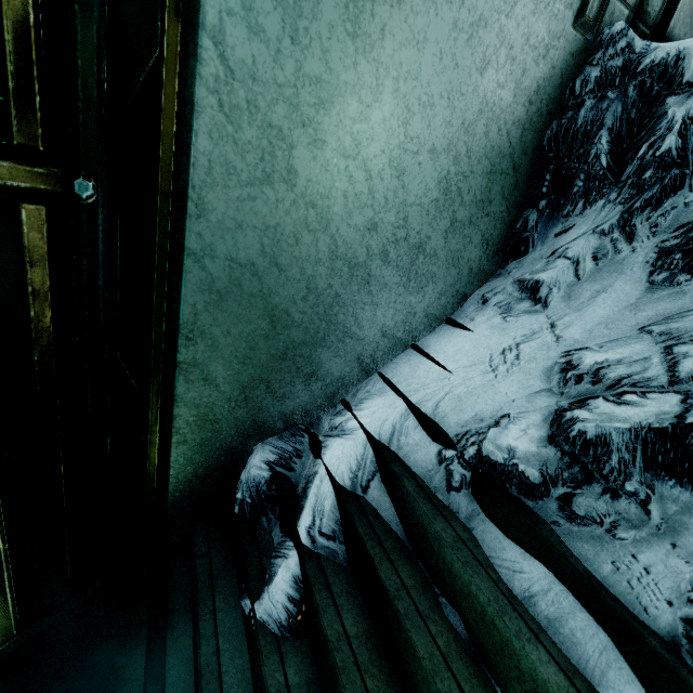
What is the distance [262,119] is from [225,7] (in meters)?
0.26

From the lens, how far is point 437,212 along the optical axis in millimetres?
1422

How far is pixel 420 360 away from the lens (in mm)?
1572

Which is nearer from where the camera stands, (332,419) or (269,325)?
(269,325)

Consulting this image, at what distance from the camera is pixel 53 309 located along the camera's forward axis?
0.87 metres

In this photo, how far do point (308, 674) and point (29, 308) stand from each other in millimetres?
1243

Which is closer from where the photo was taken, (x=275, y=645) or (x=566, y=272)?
(x=275, y=645)

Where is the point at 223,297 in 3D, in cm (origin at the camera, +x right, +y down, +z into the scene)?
(-43, -17, 122)

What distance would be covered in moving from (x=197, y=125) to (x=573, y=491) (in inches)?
57.0

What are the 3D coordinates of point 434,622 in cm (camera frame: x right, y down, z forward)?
(24, 74, 93)

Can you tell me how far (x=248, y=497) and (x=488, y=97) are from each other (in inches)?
72.0

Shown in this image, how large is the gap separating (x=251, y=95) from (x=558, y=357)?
1.26 m

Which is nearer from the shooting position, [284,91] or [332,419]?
[284,91]

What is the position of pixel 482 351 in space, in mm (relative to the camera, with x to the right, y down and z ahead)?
(550, 20, 1403)

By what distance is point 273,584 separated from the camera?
3.81ft

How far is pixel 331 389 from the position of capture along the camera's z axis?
158 cm

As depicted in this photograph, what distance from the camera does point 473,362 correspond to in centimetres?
139

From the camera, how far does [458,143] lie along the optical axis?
4.37ft

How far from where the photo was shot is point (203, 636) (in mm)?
1156

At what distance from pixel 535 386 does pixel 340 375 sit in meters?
0.78

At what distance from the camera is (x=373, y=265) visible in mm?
1404
